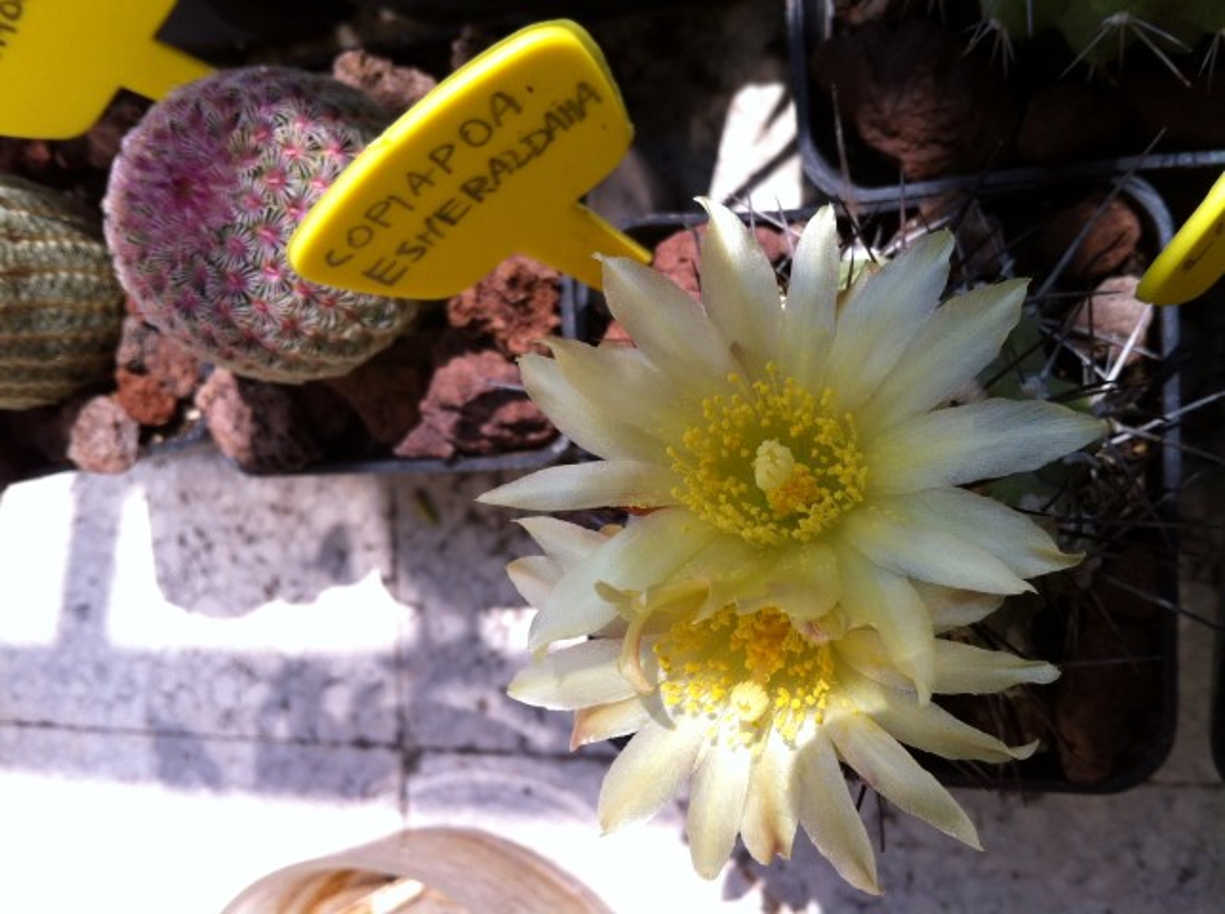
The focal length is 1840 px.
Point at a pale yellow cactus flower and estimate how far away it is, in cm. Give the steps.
Position in the image: (797, 442)
Opposite edges: (488, 494), (1088, 442)
Size in pixels = sqrt((1088 - 488)^2 + (494 - 442)^2) = 602 px
Real size ≈ 6.2 cm
Depth = focal length * real size / size in pixels = 1840 * 6.2 / 602 = 19.0 cm
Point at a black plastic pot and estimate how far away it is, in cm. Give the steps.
Position in the image: (1058, 602)
Opposite edges: (984, 202), (1149, 774)
Size in pixels = sqrt((1149 - 984)^2 + (774 - 202)^2) = 595 px
Real size ≈ 7.9 cm
Depth = focal length * real size / size in pixels = 1840 * 7.9 / 595 = 24.4 cm
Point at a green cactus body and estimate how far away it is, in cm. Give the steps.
Position in the image: (244, 223)
Opposite edges: (214, 75), (279, 379)
Size in pixels = sqrt((279 - 214)^2 + (379 - 75)^2) = 311 px
Real size ≈ 4.3 cm
Depth = focal length * real size / size in pixels = 1840 * 4.3 / 311 = 25.4 cm
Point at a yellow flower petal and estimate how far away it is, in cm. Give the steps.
Position in the image: (976, 444)
Opposite edges: (869, 463), (1100, 421)
Size in pixels = sqrt((1100 - 869)^2 + (463 - 421)^2) = 235 px
Real size ≈ 2.3 cm
Depth = focal length * real size / size in pixels = 1840 * 2.3 / 235 = 18.0 cm
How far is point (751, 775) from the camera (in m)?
0.20
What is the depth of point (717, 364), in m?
0.20
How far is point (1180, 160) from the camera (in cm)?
23.8
